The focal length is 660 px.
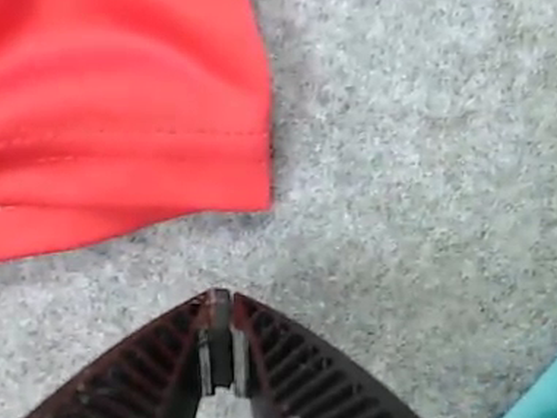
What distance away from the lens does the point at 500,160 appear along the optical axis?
149mm

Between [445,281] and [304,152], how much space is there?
4.2cm

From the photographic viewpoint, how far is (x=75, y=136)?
0.126 metres

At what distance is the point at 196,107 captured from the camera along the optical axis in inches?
5.11

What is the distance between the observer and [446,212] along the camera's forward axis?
0.149 m

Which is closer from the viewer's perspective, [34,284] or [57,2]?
[57,2]

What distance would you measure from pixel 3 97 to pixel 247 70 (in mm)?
46

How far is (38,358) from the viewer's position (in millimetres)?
146

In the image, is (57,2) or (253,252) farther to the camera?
(253,252)

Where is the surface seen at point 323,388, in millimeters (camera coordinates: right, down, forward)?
(7, 27, 100)

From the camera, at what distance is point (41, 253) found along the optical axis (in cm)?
13.7

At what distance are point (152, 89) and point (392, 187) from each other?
5.7 cm

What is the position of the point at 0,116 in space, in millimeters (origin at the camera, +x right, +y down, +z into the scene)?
(-52, -17, 122)

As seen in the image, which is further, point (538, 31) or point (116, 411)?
point (538, 31)

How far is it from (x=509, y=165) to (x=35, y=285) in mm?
108

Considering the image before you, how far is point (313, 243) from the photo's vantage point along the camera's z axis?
0.485ft

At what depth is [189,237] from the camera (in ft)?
0.481

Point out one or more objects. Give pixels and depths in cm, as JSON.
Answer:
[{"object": "unfolded red shirt", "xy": [5, 56], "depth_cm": 12.3}]
